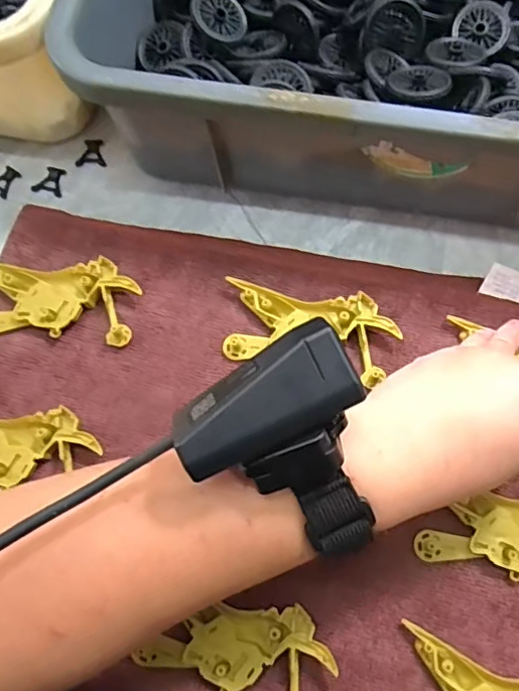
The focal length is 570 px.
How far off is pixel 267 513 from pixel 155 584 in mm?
49

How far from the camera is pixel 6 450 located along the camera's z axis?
32.9 centimetres

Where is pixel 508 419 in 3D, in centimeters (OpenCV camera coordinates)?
(10.8, 3.2, 23.4)

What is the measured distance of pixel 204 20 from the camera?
1.268 ft

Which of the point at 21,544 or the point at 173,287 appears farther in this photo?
the point at 173,287

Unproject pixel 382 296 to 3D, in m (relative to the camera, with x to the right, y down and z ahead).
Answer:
(0.077, -0.030, 0.347)

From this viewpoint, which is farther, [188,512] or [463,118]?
[463,118]

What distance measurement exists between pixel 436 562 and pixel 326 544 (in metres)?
0.104

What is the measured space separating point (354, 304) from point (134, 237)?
0.494ft

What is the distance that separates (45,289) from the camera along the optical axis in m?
0.364

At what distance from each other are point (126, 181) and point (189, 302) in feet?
0.348

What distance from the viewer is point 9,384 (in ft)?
1.156

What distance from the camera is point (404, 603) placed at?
28.7 cm

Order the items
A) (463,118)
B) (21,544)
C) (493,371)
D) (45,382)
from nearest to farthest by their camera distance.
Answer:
(21,544) → (493,371) → (463,118) → (45,382)

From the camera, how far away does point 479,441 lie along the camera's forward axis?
232 millimetres

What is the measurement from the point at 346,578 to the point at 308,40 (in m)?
0.339

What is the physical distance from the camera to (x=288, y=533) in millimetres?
218

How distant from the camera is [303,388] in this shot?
19.8 centimetres

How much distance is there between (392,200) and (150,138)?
15.4 cm

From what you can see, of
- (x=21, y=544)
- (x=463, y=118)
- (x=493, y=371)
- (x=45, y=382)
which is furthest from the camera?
(x=45, y=382)

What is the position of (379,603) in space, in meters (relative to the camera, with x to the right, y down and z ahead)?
(0.064, 0.137, 0.288)

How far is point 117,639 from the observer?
21.5cm
